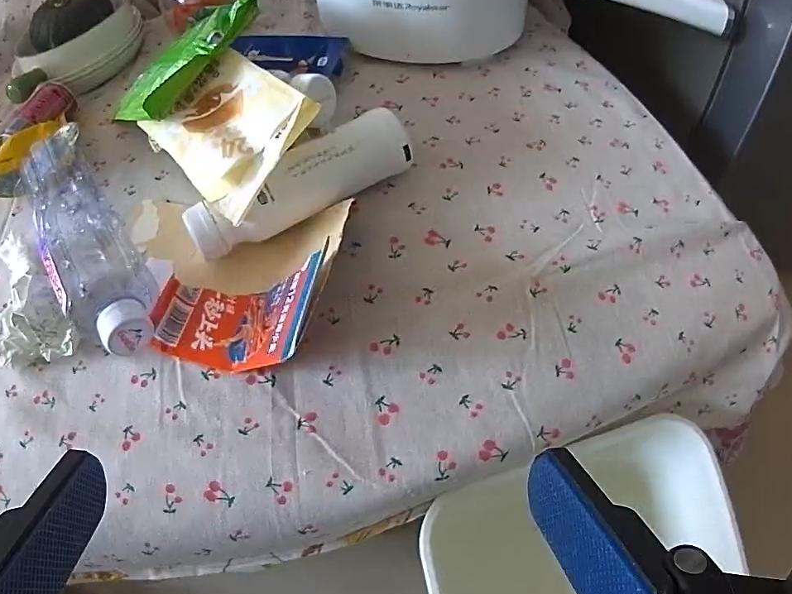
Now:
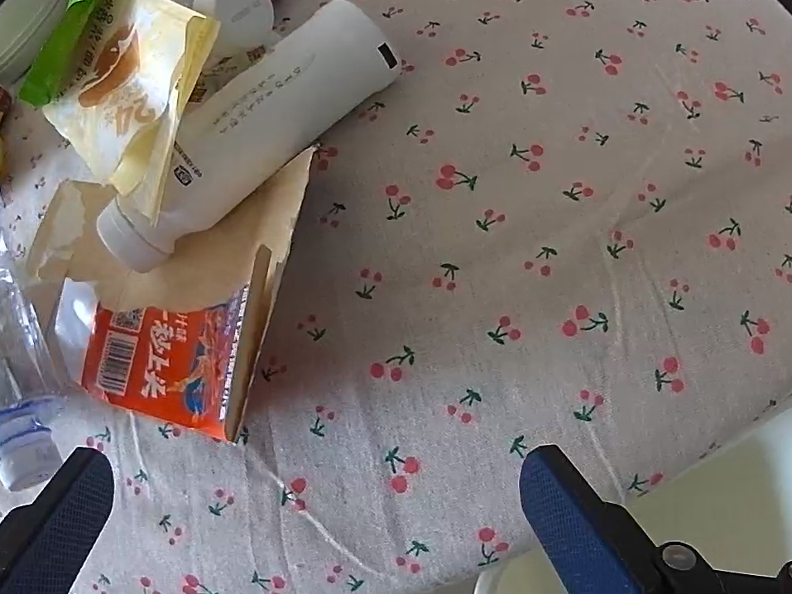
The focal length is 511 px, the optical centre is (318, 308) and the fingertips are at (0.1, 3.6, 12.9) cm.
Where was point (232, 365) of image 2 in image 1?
[280, 327]
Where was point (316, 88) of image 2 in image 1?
[359, 163]
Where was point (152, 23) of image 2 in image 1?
[258, 89]
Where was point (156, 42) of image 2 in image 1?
[261, 103]
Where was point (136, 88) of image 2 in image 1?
[236, 130]
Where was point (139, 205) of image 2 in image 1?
[224, 211]
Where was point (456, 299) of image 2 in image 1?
[429, 310]
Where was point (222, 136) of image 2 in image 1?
[293, 178]
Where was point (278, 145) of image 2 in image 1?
[324, 195]
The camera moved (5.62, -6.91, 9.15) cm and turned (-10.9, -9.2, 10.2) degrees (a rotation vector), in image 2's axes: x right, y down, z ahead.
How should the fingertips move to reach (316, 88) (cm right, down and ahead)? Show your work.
Same point in image 1: (359, 163)
Lens distortion: small
Corrected for the turn = (359, 163) rotated by (10.9, 9.2, -10.2) degrees = (411, 33)
Shift in x = 411 - 316 = 95 px
Pixels from centre = 411 - 318 = 93 px
Depth = (focal length * move right - pixels from centre * move ahead) / shift = (511 * 5.62 - 93 * 9.15) / 95 = (2871.82 - 850.95) / 95 = 2020.87 / 95 = 21.3 cm
Right of the camera ~ -0.1 cm
Down from the camera ~ -9.8 cm
Offset = (right, down, depth) - fingertips = (-0.1, -9.8, 21.3) - (0.1, 3.6, 12.9) = (-0.2, -13.4, 8.4) cm
Would the fingertips close on that exact spot? no
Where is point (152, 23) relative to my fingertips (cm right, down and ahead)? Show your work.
Same point in image 1: (258, 89)
Lens distortion: too large to triangulate
Estimated depth ~ 20.4 cm
Right of the camera ~ -7.8 cm
Down from the camera ~ -13.4 cm
Offset = (right, down, depth) - fingertips = (-7.8, -13.4, 20.4) - (0.1, 3.6, 12.9) = (-7.9, -17.0, 7.5) cm
Would the fingertips close on that exact spot? no
